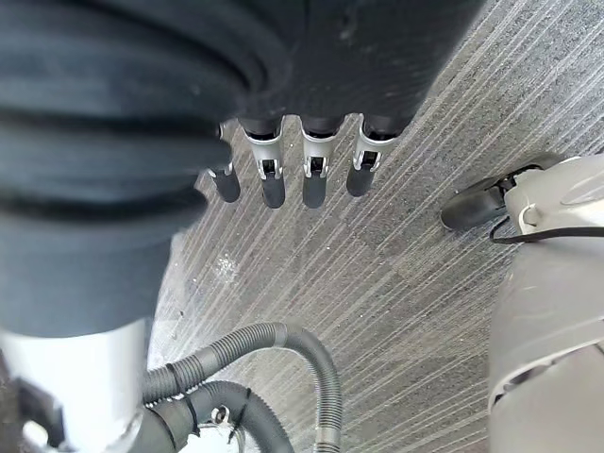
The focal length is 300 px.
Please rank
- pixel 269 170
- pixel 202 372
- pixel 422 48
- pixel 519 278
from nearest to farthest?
pixel 422 48
pixel 269 170
pixel 519 278
pixel 202 372

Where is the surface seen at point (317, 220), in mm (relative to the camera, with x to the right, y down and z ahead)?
(73, -51, 725)

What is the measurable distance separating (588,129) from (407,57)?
0.594 meters

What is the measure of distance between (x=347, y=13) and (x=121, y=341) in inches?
3.51

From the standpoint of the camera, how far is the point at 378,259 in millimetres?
688

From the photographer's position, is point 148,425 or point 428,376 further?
point 428,376

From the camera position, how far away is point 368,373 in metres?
0.818

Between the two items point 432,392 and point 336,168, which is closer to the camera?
point 336,168

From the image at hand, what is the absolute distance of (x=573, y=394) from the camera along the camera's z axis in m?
0.139

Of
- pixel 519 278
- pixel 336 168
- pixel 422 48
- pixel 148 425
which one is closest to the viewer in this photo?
pixel 422 48

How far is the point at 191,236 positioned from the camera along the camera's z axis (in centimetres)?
97.1

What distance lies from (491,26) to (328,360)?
0.623m

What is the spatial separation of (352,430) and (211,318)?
57.6 centimetres

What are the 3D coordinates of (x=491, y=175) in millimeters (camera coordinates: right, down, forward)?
(365, -118, 536)

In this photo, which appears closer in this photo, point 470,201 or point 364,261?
point 470,201

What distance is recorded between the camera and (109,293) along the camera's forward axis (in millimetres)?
61

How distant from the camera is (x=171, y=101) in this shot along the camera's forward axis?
0.169 ft

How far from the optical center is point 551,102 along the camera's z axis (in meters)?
0.468

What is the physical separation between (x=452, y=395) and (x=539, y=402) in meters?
0.705

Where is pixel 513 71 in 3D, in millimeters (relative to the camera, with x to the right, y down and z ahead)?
(361, -271, 474)

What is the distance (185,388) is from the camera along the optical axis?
0.418 m

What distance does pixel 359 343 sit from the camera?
0.798 meters

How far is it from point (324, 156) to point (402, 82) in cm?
8.9
